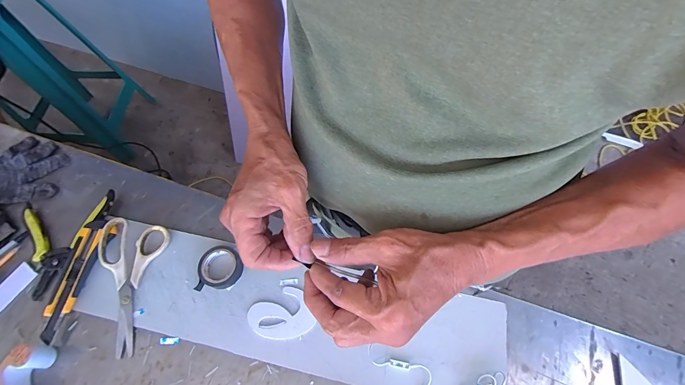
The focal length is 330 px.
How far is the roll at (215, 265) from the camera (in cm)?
46.3
